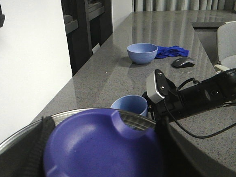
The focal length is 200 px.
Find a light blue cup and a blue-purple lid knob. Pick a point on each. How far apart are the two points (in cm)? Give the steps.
Light blue cup: pixel (128, 105), depth ≈ 48.4 cm
Blue-purple lid knob: pixel (98, 145), depth ≈ 9.2 cm
Difference across the image ≈ 7.1 cm
Depth difference = 48.4 - 9.2 = 39.2 cm
Total distance = √(difference across the image² + depth difference²) = √(7.1² + 39.2²) = 39.8 cm
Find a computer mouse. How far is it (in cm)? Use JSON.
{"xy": [183, 61], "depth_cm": 87.6}
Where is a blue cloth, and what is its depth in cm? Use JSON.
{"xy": [173, 51], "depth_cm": 101.0}
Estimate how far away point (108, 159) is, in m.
0.088
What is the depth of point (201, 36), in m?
1.698
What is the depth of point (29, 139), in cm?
8.2
